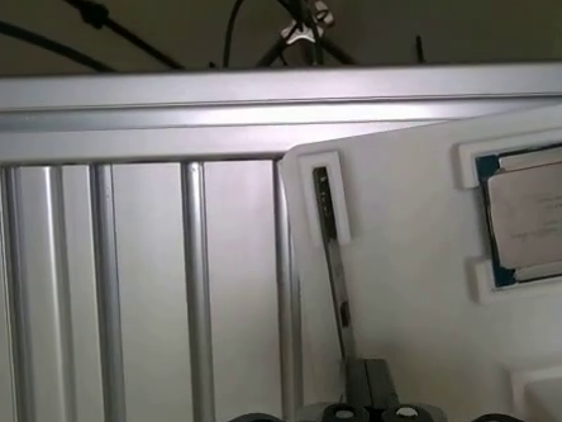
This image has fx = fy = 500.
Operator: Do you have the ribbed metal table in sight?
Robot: Yes.
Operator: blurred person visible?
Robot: No.
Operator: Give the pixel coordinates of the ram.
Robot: [336, 271]
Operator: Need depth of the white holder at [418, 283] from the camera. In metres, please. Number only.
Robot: 0.204
